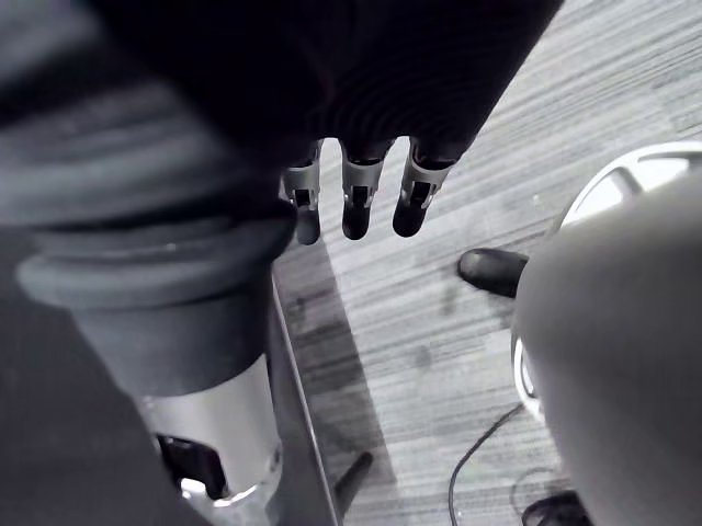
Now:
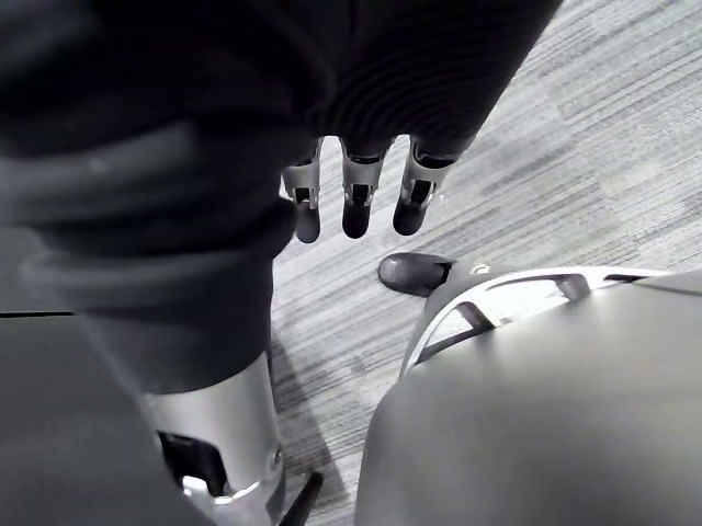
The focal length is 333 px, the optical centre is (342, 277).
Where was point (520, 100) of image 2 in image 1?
[630, 109]
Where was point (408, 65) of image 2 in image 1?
on the gripper
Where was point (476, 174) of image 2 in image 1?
[575, 178]
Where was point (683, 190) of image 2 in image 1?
out of view
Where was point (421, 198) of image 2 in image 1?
on the gripper
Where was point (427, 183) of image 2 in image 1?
on the gripper
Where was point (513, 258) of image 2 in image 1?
hidden
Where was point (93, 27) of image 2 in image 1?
on the gripper
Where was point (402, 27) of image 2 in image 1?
on the gripper
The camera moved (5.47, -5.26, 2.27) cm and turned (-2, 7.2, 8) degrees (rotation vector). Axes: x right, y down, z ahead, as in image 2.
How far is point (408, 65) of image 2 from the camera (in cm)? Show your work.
Match in image 1: it moves with the camera, so can't triangulate
Depth ≈ 6.6 cm
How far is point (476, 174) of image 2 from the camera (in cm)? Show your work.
Match in image 1: (575, 178)
Lens distortion: small
Without the rotation = (575, 178) rotated by (2, -7.2, -8) degrees = (505, 146)
Parallax in x = 505 - 476 = 29 px
Pixels from centre = 505 - 342 = 163 px
Depth = (focal length * move right - pixels from centre * move ahead) / parallax = (333 * 5.47 - 163 * 2.27) / 29 = (1821.51 - 370.01) / 29 = 1451.5 / 29 = 50.1 cm
